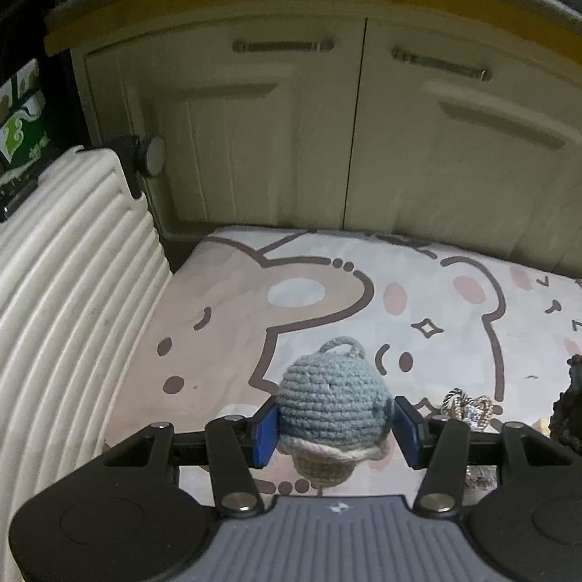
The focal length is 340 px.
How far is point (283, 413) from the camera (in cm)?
13.0
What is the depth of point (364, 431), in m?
0.125
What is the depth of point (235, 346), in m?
0.337
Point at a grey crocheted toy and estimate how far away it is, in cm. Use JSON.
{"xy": [335, 404], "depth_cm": 12.4}
